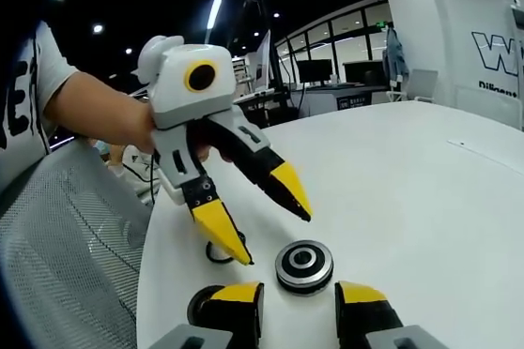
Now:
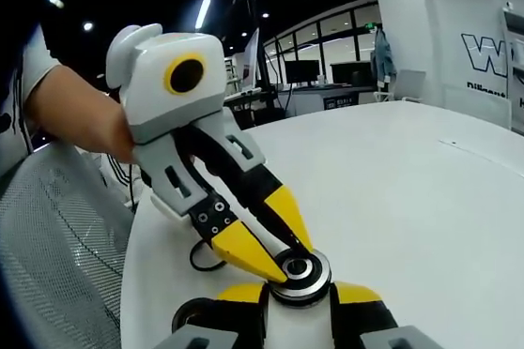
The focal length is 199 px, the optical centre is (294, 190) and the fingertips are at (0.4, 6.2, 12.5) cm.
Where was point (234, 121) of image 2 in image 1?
[243, 115]
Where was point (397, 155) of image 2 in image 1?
[405, 155]
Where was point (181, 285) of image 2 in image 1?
[197, 276]
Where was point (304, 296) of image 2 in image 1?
[307, 283]
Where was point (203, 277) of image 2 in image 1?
[218, 268]
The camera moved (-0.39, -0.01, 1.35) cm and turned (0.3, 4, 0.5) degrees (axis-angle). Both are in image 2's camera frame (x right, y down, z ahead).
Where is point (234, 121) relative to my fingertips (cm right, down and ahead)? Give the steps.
In image 1: (243, 115)
Lens distortion: small
Corrected for the turn = (243, 115) rotated by (-0.3, -4, -0.5) degrees = (227, 115)
Parallax in x = 227 - 234 = -7 px, too small to triangulate
Depth by eye ≈ 14.3 cm
Right of the camera ≈ -4.7 cm
Down from the camera ≈ -5.3 cm
Offset = (right, down, depth) - fingertips = (-4.7, -5.3, 14.3) - (0.4, 6.2, 12.5) = (-5.1, -11.5, 1.8) cm
Between the fingers? no
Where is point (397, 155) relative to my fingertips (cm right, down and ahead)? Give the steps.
In image 1: (405, 155)
Lens distortion: too large to triangulate
Depth by eye ≈ 29.3 cm
Right of the camera ≈ 17.0 cm
Down from the camera ≈ -5.7 cm
Offset = (right, down, depth) - fingertips = (17.0, -5.7, 29.3) - (0.4, 6.2, 12.5) = (16.6, -11.9, 16.8) cm
Between the fingers? no
